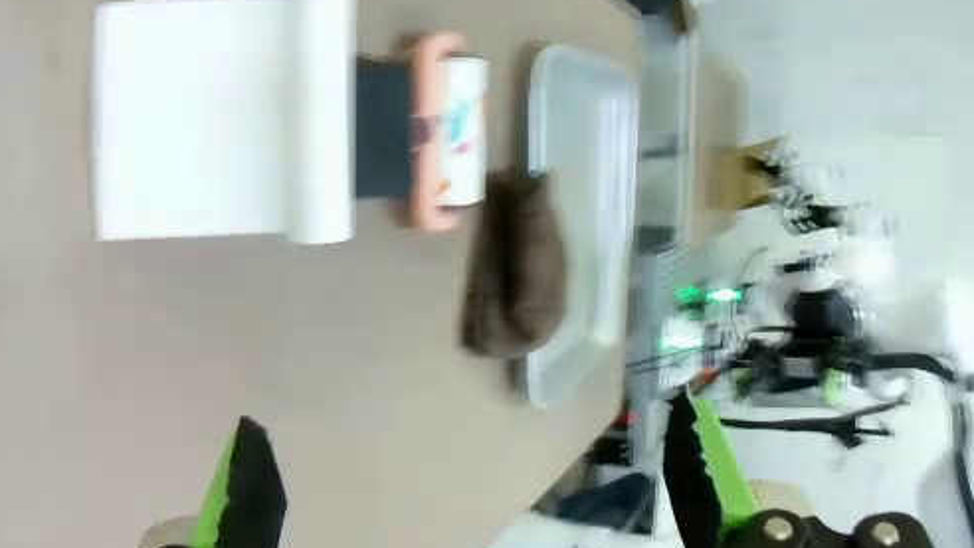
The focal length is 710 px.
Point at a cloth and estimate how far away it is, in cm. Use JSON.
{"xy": [509, 266], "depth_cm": 61.0}
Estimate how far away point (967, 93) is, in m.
3.171
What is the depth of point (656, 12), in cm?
384.9
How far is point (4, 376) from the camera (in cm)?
24.8
